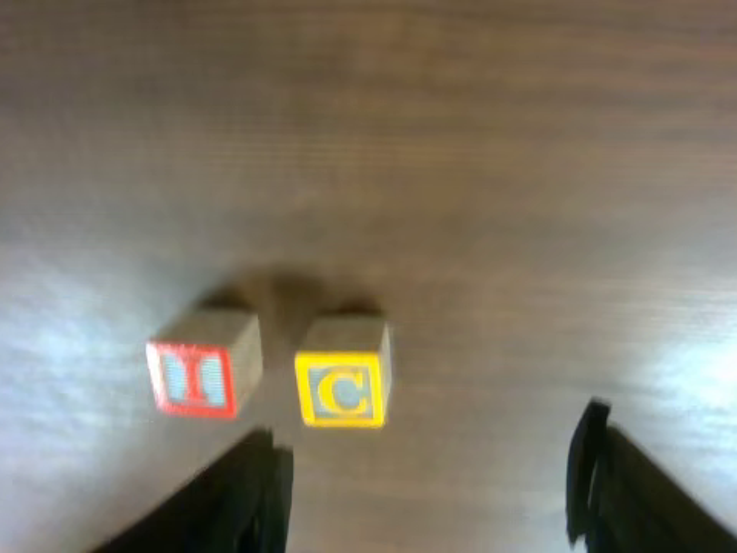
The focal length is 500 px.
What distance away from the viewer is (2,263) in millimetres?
206

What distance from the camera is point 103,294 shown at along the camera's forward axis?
20.4cm

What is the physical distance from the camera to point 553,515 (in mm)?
210

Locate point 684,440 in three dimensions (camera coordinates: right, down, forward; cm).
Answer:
(12.5, 6.5, 18.8)

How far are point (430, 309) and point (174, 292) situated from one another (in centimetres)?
10.0

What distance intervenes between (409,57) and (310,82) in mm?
33

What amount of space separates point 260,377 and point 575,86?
15.4 centimetres

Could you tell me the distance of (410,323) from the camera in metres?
0.188

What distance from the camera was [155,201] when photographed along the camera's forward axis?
0.187 meters

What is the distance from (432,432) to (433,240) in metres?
0.082

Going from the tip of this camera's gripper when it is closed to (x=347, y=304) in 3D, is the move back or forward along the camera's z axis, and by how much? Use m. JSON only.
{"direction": "forward", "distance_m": 0.095}

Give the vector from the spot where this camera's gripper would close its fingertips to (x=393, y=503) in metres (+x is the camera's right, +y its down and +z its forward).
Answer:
(0.005, 0.066, 0.125)

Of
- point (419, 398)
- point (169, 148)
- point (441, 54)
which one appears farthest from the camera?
point (419, 398)

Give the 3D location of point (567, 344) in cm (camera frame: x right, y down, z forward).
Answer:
(7.4, 2.5, 18.1)

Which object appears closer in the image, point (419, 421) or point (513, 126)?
point (513, 126)

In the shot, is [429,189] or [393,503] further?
[393,503]

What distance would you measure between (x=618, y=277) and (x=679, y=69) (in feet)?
0.225

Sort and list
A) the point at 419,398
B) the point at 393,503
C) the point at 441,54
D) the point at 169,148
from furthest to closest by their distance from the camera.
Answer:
1. the point at 393,503
2. the point at 419,398
3. the point at 169,148
4. the point at 441,54

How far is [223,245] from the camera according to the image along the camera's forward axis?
0.618 ft

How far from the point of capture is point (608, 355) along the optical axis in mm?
180

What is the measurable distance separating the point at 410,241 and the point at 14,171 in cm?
14.9

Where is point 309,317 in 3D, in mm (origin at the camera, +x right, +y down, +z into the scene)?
(-22, 16, 194)

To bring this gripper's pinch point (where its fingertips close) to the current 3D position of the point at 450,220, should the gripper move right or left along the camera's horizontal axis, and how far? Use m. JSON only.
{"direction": "right", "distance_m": 0.023}

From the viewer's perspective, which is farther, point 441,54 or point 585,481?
point 441,54

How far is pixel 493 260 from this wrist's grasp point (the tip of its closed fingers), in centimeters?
9.7

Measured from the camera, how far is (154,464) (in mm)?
232

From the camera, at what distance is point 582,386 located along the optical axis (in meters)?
0.186
